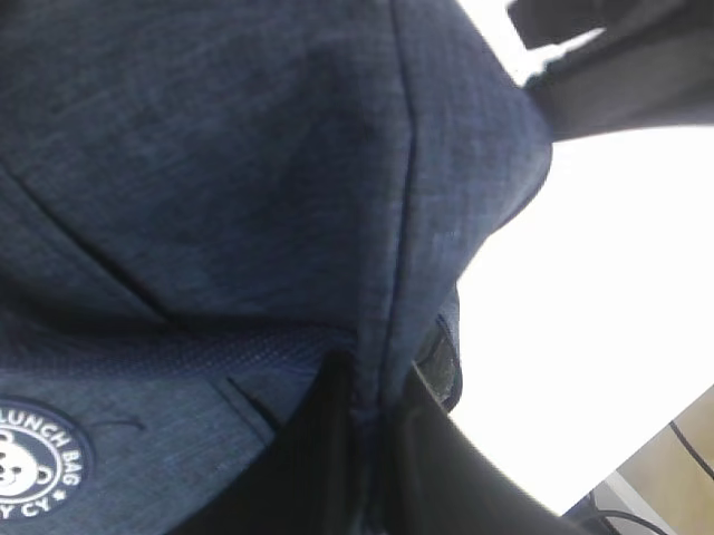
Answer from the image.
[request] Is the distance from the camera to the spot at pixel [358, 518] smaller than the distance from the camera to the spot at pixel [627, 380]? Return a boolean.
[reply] True
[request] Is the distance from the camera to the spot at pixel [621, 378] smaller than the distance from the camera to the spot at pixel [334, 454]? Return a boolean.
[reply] False
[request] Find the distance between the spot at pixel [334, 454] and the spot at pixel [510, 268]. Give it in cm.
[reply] Roughly 29.5 cm.
